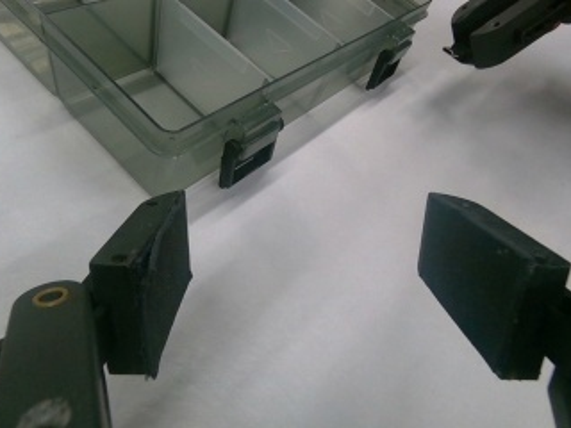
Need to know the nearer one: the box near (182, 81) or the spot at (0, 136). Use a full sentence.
Between the box near (182, 81) and the spot at (0, 136), the one that comes first in depth is the spot at (0, 136).
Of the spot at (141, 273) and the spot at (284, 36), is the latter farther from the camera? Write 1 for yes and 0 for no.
1
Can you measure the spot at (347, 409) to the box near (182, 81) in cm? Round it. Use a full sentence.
A string stretched from the spot at (347, 409) to the box near (182, 81) would measure 15 cm.
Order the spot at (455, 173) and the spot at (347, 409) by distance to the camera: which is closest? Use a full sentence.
Between the spot at (455, 173) and the spot at (347, 409), the one more in the foreground is the spot at (347, 409).
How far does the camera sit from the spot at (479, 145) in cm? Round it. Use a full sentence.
Along the camera's viewing axis, the spot at (479, 145) is 23 cm out.
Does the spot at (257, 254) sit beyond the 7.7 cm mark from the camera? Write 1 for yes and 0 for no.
1
